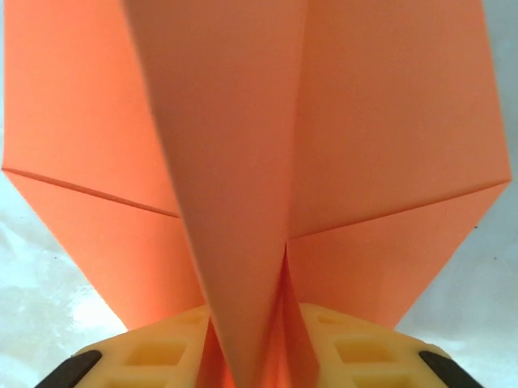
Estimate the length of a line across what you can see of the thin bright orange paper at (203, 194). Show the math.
Actual size ~ 12.1 cm
Edges: (23, 194), (498, 194)
Size in the image = 498 - 23 = 475 px
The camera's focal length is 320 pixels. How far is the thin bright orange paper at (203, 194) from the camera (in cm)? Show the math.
Depth = focal length * actual size / size in the image = 320 * 12.1 / 475 = 8.2 cm
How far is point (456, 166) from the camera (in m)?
0.08
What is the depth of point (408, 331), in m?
0.09
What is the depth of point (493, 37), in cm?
7.0
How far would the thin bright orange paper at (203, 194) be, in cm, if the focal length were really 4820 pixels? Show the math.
Depth = focal length * actual size / size in the image = 4820 * 12.1 / 475 = 122.8 cm
